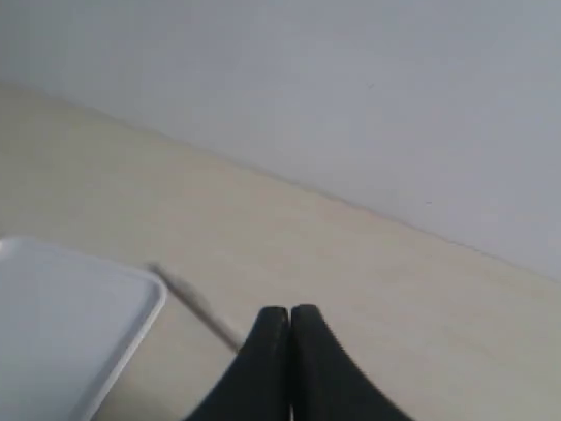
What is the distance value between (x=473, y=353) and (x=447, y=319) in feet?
0.145

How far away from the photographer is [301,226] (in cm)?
62.8

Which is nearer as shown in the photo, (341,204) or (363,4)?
(363,4)

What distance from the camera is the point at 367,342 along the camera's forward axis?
0.506 m

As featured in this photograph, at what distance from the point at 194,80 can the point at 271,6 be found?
14.8 centimetres

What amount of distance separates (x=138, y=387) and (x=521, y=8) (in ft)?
1.468

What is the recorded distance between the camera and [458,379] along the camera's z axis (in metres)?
0.481

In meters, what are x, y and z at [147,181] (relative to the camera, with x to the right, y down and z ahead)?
(-0.168, -0.037, 0.644)

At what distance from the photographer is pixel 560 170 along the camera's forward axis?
0.500 m

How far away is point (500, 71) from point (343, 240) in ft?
0.838

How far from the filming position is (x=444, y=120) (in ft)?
1.724

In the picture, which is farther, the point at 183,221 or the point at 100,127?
the point at 100,127

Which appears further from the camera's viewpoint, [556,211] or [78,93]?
[78,93]

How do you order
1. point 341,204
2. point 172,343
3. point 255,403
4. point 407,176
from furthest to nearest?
point 341,204 → point 407,176 → point 172,343 → point 255,403

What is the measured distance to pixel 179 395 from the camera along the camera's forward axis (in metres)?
0.428

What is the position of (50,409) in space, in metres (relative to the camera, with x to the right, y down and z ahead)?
(-0.180, 0.155, 0.404)

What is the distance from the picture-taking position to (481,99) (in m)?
0.495

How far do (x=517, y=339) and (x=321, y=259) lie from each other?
0.217 m

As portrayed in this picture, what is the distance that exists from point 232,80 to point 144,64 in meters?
0.126

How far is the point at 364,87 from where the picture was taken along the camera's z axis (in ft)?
1.794

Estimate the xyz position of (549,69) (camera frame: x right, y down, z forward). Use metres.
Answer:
(0.236, -0.124, 0.450)

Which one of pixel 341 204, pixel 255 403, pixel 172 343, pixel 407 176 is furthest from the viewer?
pixel 341 204

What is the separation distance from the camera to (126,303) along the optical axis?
1.619 ft
